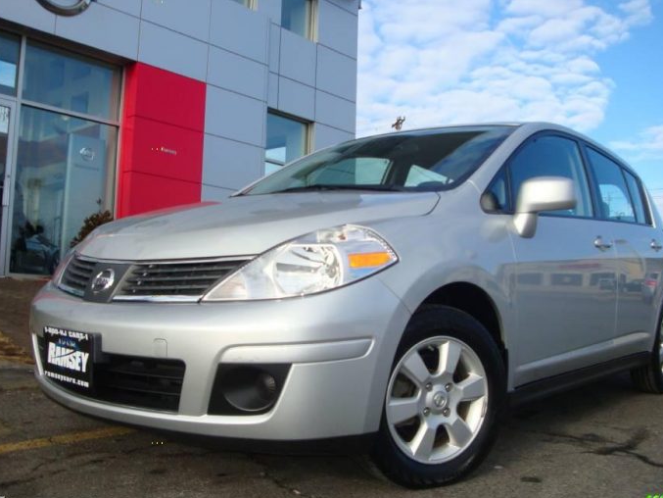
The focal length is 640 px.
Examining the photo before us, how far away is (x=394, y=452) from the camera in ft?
7.46

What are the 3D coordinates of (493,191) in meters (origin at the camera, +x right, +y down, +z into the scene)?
(0.74, -0.26, 2.93)

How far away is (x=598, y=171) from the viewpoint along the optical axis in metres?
3.99

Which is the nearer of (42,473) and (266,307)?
(266,307)

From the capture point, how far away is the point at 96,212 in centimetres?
989

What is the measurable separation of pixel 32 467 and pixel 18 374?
170 cm

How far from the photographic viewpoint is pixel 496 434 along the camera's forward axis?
2.66 meters

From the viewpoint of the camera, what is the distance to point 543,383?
3010 millimetres

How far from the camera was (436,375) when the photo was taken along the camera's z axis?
2.43 metres

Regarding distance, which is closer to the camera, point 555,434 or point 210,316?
point 210,316

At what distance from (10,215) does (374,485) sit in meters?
7.93

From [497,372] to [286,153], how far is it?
10569 millimetres

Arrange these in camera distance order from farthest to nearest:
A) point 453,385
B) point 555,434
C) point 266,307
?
1. point 555,434
2. point 453,385
3. point 266,307

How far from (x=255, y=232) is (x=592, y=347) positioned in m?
2.06

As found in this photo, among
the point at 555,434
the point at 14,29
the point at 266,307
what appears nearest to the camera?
the point at 266,307

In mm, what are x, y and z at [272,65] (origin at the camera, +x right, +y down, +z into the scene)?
(-1099, -3441, 12094)

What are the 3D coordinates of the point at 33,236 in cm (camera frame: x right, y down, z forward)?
(-420, -17, 921)

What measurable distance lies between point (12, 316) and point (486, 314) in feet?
15.9

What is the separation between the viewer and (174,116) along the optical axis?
1039 cm

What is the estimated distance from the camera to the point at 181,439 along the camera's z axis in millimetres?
2178

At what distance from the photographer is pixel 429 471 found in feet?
7.82

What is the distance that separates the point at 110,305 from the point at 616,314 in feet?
8.87

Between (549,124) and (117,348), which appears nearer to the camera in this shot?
(117,348)
